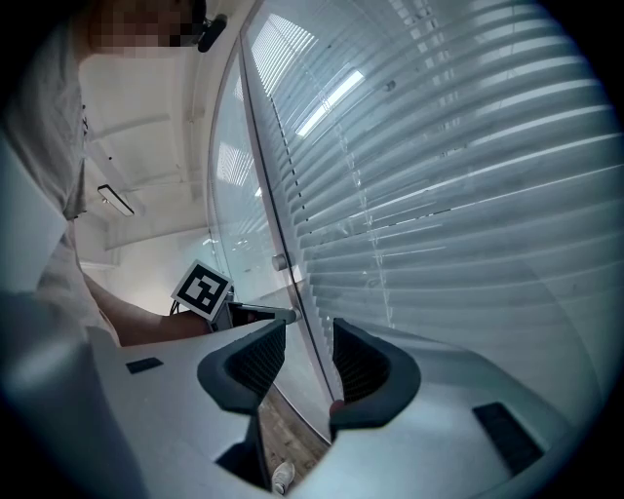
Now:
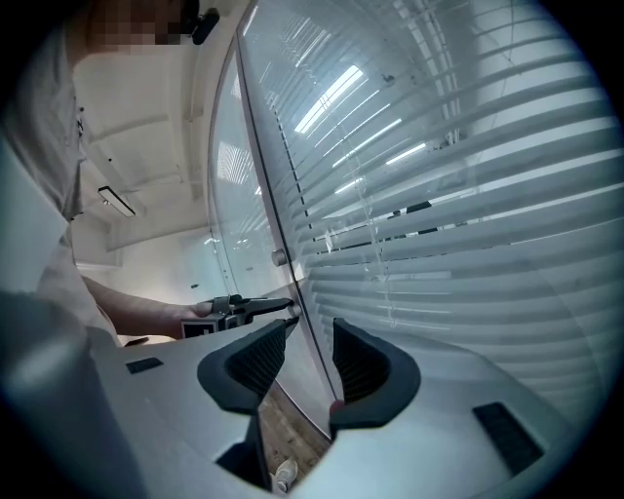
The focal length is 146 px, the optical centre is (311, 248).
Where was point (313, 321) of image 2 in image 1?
[312, 324]
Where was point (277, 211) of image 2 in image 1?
[277, 213]
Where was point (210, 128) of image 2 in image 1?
[210, 128]
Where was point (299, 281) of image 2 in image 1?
[298, 283]
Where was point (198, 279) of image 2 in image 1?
hidden
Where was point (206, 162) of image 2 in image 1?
[206, 162]
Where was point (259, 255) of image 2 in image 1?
[259, 258]
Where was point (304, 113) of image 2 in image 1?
[307, 117]
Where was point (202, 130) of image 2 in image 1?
[202, 130]
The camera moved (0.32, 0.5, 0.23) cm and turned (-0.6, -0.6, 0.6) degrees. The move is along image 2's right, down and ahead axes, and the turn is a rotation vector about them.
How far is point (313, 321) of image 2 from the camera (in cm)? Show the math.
Same point in image 1: (312, 324)
Lens distortion: small
Without the rotation = (312, 324) rotated by (0.6, 0.6, -0.6) degrees = (314, 322)
Parallax in x = 314 - 313 = 1 px, too small to triangulate
Depth by eye ≈ 27.5 cm
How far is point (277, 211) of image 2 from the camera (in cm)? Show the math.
Same point in image 1: (277, 213)
Lens distortion: small
Without the rotation = (277, 213) rotated by (0.6, 0.6, -0.6) degrees = (278, 212)
Parallax in x = 278 - 277 = 1 px, too small to triangulate
Depth by eye ≈ 27.2 cm
